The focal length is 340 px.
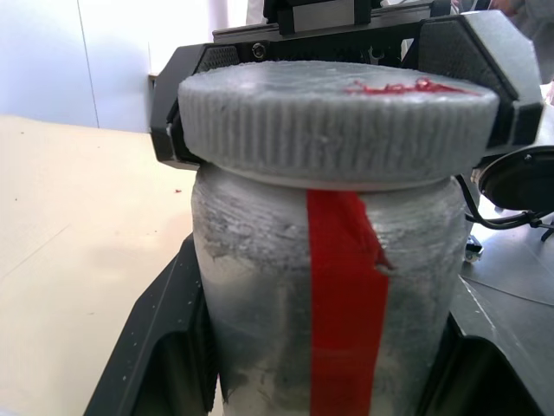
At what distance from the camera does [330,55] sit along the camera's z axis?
103 mm

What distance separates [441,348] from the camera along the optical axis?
0.061 m

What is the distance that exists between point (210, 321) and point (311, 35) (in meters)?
0.083

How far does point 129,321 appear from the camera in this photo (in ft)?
0.201

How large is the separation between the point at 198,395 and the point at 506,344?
0.056m

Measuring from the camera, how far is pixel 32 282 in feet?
0.956

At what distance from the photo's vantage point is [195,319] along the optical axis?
0.060 meters

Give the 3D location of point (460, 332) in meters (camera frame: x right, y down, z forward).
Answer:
(0.032, 0.021, 0.059)

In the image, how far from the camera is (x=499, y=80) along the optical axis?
0.061 m

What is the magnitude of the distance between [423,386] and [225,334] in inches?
1.53

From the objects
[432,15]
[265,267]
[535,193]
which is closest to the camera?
[265,267]

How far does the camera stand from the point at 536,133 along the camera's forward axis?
6.1 centimetres

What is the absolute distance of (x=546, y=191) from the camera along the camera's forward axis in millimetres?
246

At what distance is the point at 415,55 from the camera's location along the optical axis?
0.304 ft

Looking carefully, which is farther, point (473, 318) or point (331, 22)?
point (331, 22)

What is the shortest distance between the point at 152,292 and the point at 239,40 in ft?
0.258

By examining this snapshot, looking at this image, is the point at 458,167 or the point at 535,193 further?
the point at 535,193

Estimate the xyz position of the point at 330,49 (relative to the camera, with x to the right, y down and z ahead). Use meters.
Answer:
(0.016, -0.047, 0.101)

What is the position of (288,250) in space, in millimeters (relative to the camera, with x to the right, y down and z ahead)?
(2, 7, 56)

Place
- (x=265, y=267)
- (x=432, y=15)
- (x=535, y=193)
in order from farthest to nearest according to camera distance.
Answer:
(x=535, y=193) > (x=432, y=15) > (x=265, y=267)

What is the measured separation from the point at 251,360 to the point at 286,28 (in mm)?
91

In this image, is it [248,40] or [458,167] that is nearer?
[458,167]

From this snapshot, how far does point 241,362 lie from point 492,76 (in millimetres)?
70
